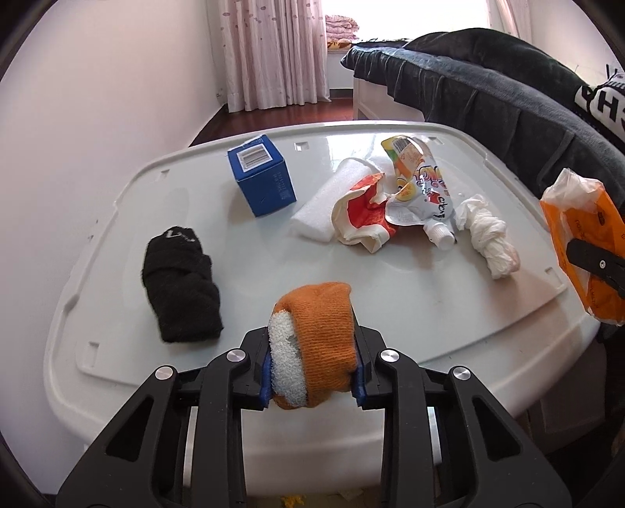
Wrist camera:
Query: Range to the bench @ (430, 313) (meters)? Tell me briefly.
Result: The z-distance from the camera to the bench @ (430, 313) is 0.152 meters.
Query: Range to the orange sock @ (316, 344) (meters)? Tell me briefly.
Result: The z-distance from the camera to the orange sock @ (316, 344) is 0.079 meters.
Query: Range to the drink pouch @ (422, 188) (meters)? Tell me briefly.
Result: The z-distance from the camera to the drink pouch @ (422, 188) is 0.189 meters.
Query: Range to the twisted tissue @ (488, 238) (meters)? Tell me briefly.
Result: The z-distance from the camera to the twisted tissue @ (488, 238) is 0.162 meters.
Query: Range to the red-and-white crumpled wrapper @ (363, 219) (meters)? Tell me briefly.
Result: The z-distance from the camera to the red-and-white crumpled wrapper @ (363, 219) is 0.204 meters.
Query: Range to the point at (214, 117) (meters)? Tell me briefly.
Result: The z-distance from the camera to the point at (214, 117) is 1.399 meters.
